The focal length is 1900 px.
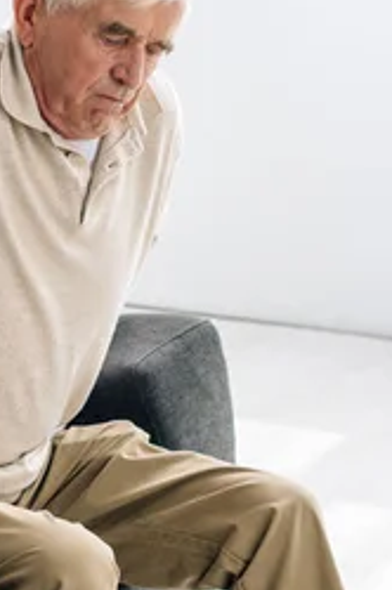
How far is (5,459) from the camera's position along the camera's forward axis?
2.20 meters

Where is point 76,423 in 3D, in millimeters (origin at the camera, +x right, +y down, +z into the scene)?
(-158, 170, 2503)

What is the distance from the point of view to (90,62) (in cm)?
212

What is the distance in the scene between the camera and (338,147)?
15.5 ft

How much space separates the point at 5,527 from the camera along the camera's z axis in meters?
2.05

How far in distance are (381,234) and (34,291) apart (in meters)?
2.65

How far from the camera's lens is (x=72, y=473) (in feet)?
7.55

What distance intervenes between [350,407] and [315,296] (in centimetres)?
71

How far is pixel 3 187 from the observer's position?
2.16 meters

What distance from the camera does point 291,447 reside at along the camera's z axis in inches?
153

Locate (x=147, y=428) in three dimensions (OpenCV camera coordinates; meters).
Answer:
(-0.06, 0.17, 2.48)

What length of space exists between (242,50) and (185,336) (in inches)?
89.5

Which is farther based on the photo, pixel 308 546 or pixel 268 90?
pixel 268 90

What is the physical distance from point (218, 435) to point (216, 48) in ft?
7.67

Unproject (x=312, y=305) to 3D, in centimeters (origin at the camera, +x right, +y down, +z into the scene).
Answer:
(30, 3, 485)

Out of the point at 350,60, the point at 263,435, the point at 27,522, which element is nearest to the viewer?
the point at 27,522

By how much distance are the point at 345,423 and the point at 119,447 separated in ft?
5.87

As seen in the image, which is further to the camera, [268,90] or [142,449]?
[268,90]

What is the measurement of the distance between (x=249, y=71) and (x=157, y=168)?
2495 millimetres

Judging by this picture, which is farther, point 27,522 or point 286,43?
point 286,43

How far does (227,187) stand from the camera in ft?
16.0

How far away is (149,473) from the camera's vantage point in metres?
2.26

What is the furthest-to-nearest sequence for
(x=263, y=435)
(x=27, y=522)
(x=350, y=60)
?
(x=350, y=60) > (x=263, y=435) > (x=27, y=522)
